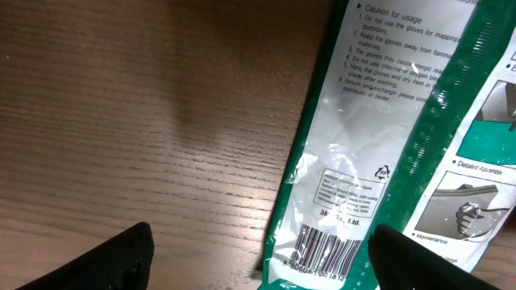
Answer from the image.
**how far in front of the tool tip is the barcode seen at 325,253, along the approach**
I'd say 1.5in.

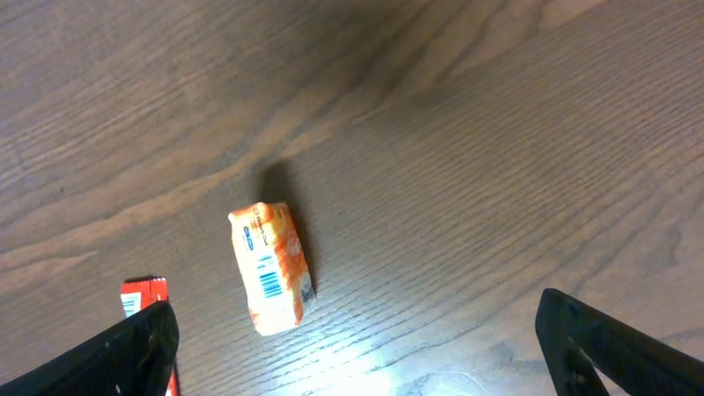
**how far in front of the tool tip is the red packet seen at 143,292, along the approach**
I'd say 5.5in.

